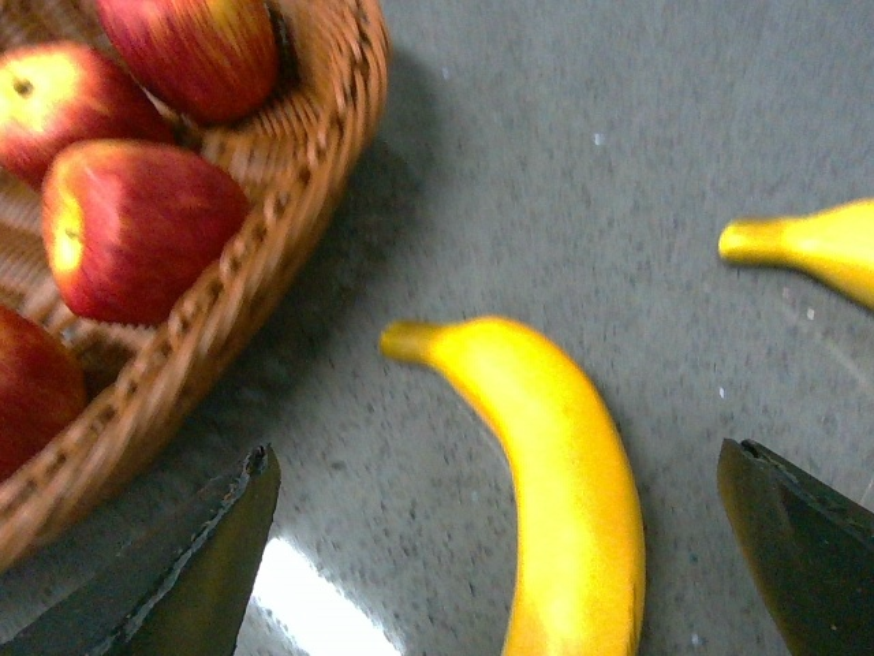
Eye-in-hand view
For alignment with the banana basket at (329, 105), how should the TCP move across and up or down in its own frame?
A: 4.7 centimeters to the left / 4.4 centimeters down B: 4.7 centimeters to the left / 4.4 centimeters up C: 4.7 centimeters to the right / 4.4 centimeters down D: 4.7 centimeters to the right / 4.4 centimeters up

B

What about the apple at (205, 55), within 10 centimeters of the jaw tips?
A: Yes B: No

B

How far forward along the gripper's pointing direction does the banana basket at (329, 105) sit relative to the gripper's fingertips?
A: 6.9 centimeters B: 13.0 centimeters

B

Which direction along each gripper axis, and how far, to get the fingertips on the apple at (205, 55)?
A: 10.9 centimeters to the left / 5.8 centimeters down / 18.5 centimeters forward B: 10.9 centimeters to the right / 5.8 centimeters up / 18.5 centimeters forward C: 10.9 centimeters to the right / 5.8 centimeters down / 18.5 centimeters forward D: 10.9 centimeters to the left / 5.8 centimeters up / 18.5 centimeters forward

D

